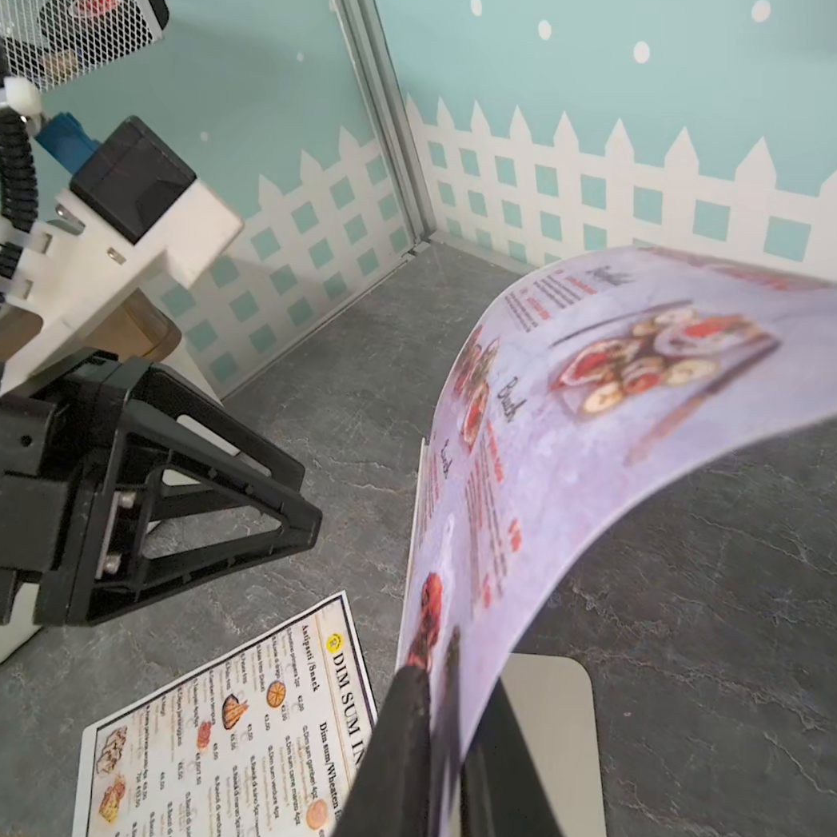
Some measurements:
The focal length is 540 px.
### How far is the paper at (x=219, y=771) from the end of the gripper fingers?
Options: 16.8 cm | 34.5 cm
34.5 cm

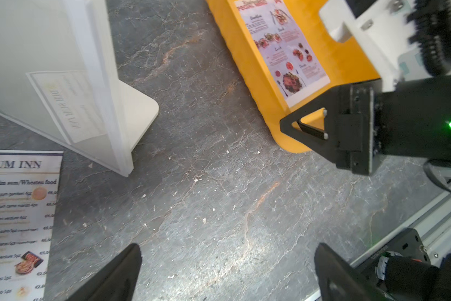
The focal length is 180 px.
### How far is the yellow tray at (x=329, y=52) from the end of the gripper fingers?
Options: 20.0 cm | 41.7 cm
41.7 cm

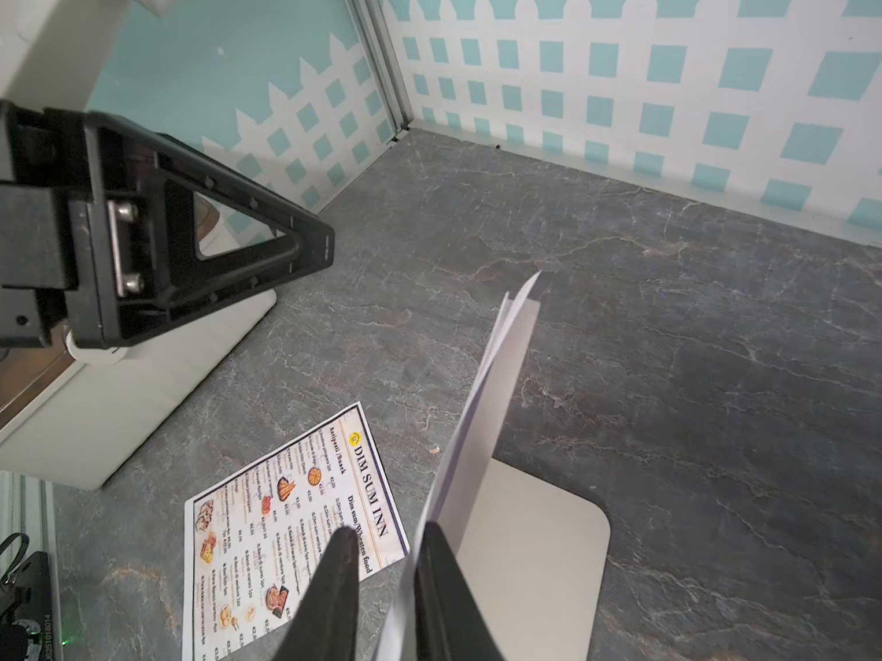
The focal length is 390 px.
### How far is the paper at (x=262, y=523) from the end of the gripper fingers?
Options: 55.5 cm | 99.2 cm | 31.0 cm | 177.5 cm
31.0 cm

